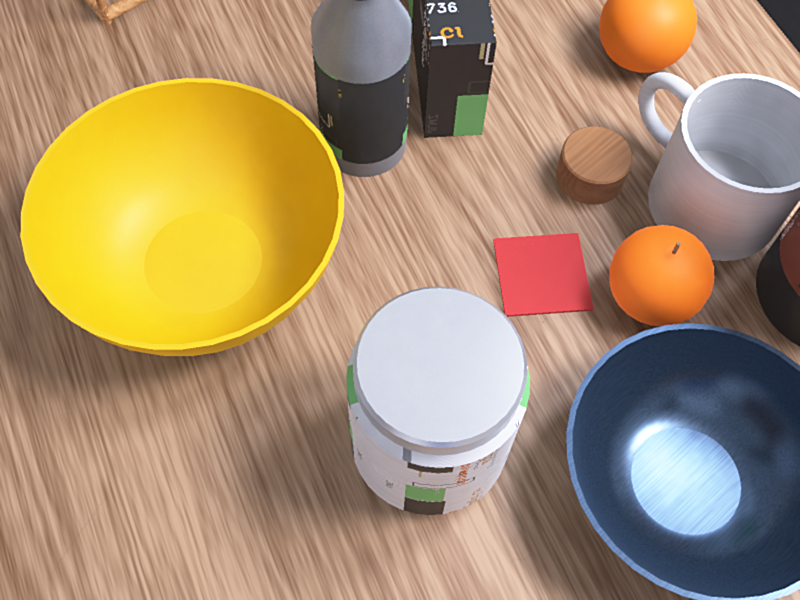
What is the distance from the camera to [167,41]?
674 millimetres

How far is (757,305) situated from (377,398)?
0.920ft

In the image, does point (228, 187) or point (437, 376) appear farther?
point (228, 187)

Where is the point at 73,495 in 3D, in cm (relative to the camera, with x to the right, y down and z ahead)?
(-18.0, 10.8, 52.4)

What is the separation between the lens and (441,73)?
58.2 cm

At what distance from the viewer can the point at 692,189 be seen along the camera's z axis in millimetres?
558

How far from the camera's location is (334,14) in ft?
1.69

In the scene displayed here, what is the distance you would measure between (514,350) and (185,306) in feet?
0.74

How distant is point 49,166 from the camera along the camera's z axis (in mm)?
546

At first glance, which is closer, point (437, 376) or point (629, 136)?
point (437, 376)

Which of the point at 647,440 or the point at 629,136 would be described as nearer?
the point at 647,440

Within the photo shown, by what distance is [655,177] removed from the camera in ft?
1.99

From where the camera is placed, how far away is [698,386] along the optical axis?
0.54 meters

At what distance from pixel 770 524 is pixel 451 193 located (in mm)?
275

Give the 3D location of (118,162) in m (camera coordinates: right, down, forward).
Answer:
(-0.174, -0.085, 0.585)

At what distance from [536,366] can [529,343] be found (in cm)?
1.5

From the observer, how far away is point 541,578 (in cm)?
50.8
